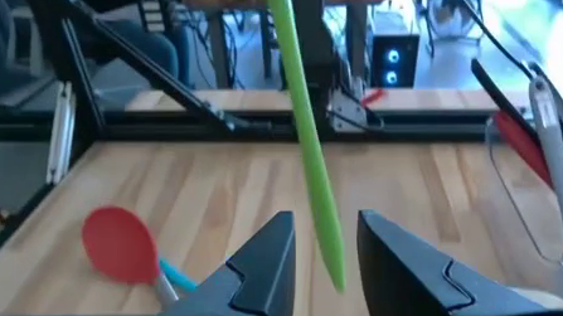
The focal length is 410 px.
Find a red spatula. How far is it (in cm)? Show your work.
Pixel: (117, 239)
Opposite edges: (99, 271), (155, 247)
Size in pixels = sqrt((155 - 99)^2 + (271 - 247)^2) = 61 px
Real size ≈ 6.7 cm
Distance = focal length * real size / size in pixels = 410 * 6.7 / 61 = 45.0 cm
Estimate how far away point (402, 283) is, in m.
0.076
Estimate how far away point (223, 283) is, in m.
0.067
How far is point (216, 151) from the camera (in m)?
0.632
